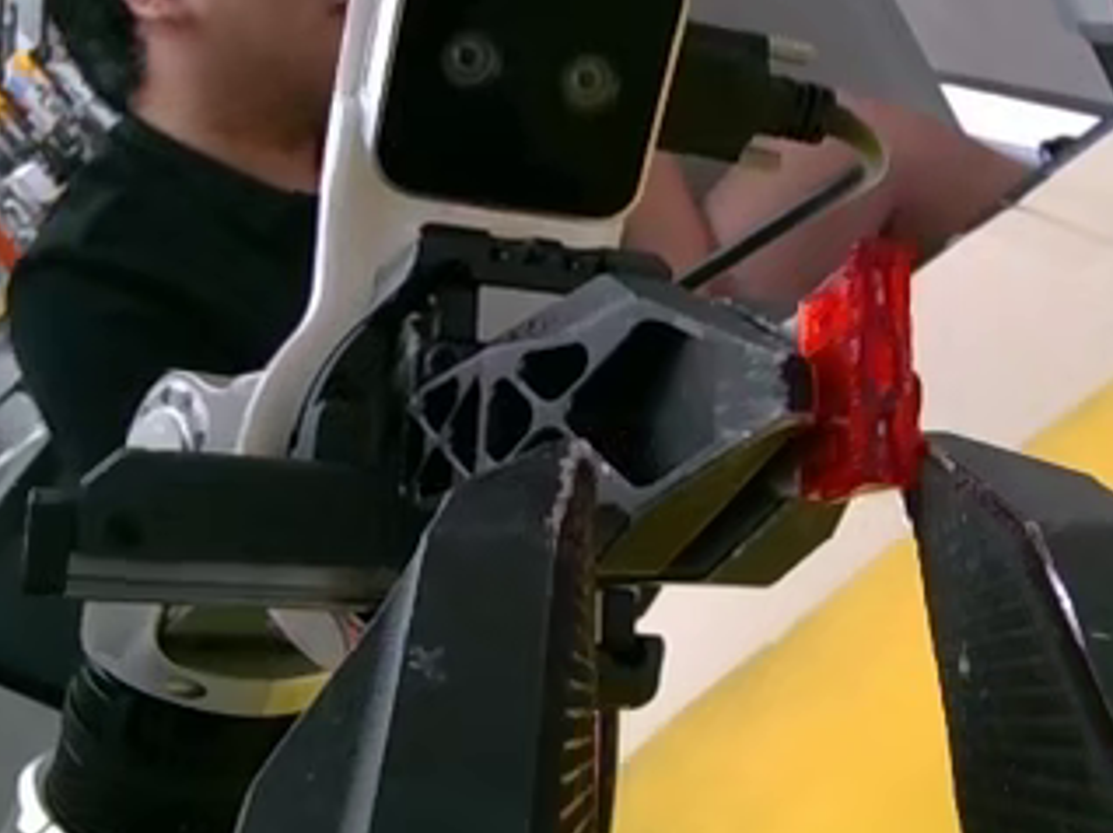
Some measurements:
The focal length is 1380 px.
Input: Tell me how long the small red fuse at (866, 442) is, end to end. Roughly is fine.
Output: roughly 18 millimeters
